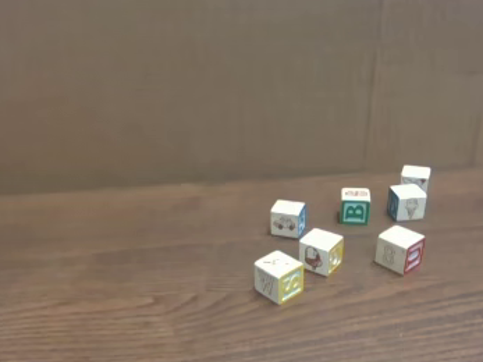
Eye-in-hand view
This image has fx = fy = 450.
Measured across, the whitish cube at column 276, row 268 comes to 4.0 centimeters.
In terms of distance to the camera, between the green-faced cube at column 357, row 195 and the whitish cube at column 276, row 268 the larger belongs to the green-faced cube.
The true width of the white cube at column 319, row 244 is 4.0 centimeters.
